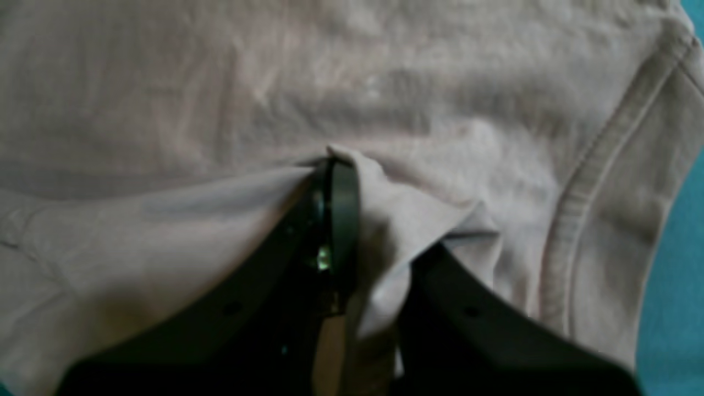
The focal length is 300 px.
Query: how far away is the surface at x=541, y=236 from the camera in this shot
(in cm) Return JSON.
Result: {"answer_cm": 10.8}
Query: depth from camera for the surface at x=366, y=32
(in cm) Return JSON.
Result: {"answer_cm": 11.9}
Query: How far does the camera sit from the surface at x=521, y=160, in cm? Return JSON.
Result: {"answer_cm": 11.1}
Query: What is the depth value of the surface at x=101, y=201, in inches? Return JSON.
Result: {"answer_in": 5.0}
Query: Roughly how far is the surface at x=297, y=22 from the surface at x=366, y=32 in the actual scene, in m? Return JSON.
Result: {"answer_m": 0.028}
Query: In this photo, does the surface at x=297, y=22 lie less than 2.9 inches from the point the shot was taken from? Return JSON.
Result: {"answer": false}
